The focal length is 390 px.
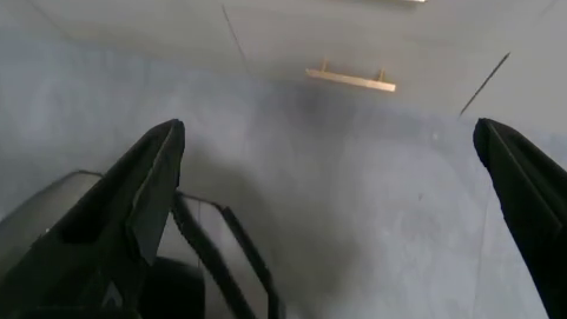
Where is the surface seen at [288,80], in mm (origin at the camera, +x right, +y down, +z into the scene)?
(11, -167, 804)

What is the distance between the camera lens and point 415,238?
696mm

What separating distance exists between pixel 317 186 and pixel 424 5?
0.398m

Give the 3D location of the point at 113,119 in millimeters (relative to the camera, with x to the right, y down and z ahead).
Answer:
(-371, -89, 858)

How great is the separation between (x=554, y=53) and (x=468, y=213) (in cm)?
32.1

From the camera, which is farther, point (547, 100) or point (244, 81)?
point (244, 81)

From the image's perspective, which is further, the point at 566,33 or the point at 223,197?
the point at 223,197

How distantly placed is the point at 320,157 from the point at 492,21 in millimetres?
397

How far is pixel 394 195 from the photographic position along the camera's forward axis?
721 millimetres

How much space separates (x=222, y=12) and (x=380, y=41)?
24.5cm

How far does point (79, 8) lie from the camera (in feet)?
2.368

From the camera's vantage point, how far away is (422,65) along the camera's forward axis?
0.581 metres

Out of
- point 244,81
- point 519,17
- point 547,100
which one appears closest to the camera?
point 519,17

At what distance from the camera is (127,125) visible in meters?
0.849

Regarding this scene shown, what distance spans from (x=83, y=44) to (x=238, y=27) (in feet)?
1.612

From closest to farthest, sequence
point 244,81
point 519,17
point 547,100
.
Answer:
point 519,17 < point 547,100 < point 244,81

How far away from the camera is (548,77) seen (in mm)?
530

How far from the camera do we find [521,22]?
1.423ft

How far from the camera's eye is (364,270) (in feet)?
2.316

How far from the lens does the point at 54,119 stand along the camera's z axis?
2.892 ft

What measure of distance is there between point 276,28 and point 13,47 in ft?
2.419

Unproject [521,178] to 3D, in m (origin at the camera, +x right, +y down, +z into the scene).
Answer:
(0.060, 0.005, 0.094)
